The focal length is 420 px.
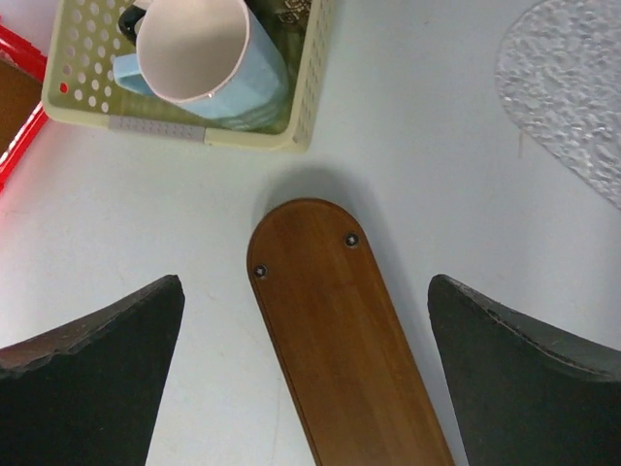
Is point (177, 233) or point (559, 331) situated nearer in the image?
point (559, 331)

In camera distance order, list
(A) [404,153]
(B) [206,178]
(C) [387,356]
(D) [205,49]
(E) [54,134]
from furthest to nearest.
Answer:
(E) [54,134] > (B) [206,178] > (A) [404,153] > (C) [387,356] > (D) [205,49]

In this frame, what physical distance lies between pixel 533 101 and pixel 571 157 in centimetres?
5.2

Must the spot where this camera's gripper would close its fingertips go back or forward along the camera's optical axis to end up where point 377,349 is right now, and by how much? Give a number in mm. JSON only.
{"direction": "forward", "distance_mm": 167}

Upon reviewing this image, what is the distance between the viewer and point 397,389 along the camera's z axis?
31.3cm

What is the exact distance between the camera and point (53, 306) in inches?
16.21

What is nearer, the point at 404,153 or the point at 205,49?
the point at 205,49

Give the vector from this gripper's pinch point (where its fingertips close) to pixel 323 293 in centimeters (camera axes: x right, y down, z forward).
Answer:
(1.3, 3.0, 17.7)

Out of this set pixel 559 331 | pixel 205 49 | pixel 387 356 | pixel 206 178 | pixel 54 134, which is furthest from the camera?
pixel 54 134

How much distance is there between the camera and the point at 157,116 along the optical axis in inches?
15.31

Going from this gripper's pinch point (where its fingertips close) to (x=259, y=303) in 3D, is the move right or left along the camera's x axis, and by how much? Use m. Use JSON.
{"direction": "left", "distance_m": 0.039}

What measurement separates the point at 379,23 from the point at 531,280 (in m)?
0.241

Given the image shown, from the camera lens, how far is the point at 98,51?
14.15 inches

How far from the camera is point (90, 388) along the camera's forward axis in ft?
0.281

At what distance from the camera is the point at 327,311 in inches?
12.82

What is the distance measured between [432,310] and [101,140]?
0.378 metres

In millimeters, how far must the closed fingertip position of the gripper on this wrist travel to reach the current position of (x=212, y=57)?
196

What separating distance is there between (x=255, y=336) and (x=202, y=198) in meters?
0.133

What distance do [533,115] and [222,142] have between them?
0.778 ft

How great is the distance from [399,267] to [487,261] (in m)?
0.068

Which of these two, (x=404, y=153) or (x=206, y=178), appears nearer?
(x=404, y=153)

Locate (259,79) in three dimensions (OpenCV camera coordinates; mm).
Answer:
(-35, -104, 282)

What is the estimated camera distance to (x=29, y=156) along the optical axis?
0.424 metres

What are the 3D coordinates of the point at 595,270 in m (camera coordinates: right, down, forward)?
(0.212, 0.028, 0.310)

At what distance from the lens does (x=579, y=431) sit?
0.068m

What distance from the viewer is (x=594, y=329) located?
1.013 feet

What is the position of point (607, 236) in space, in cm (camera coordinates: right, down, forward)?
(22.0, 0.3, 30.9)
